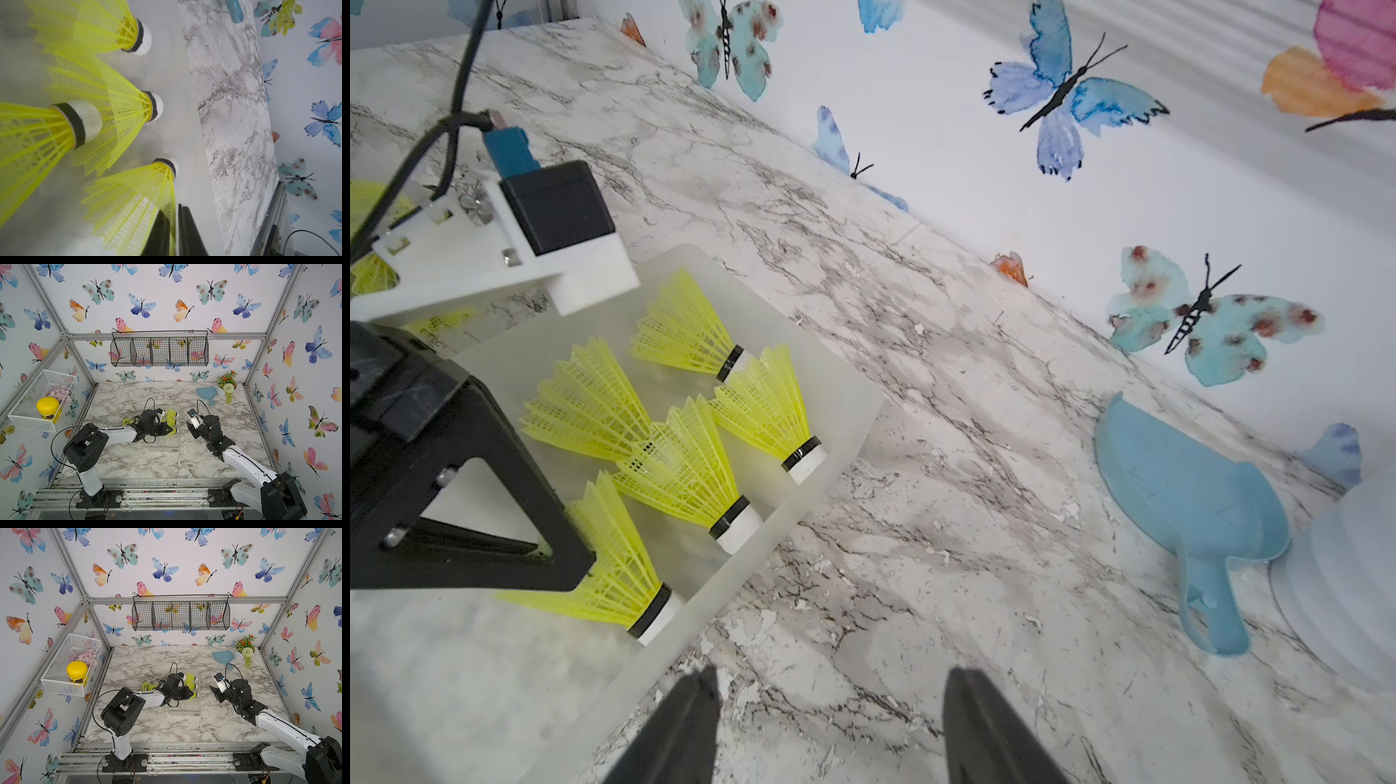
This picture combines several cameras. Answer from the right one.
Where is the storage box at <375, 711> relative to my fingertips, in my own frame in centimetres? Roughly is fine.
18 to the left / 10 down / 7 forward
